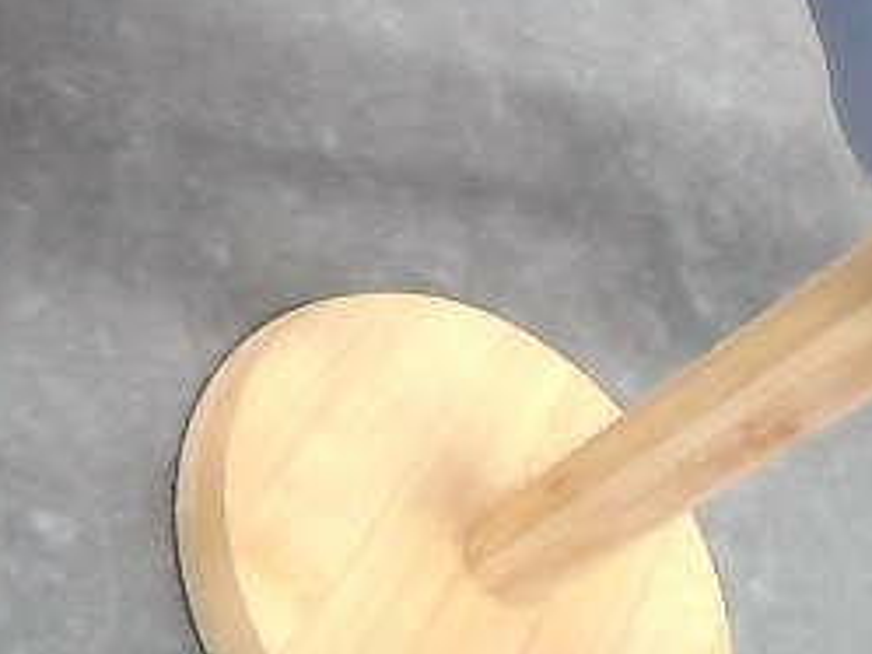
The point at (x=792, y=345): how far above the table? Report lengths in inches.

4.6 in.

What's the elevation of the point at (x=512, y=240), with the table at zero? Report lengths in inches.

0.0 in.

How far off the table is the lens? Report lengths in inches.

10.6 in.

